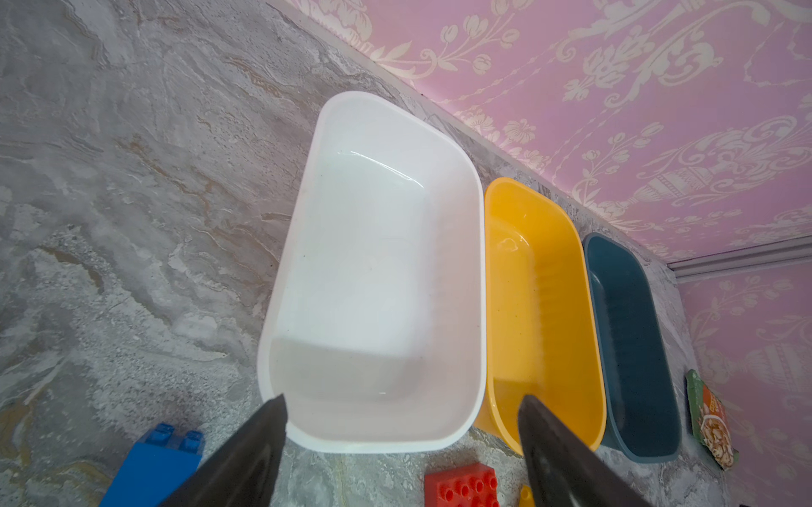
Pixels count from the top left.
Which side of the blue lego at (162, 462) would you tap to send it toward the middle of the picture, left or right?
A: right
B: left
B: left
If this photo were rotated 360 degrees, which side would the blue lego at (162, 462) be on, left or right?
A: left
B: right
A: left
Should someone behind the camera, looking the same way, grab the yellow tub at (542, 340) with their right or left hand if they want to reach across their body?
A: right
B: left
B: left
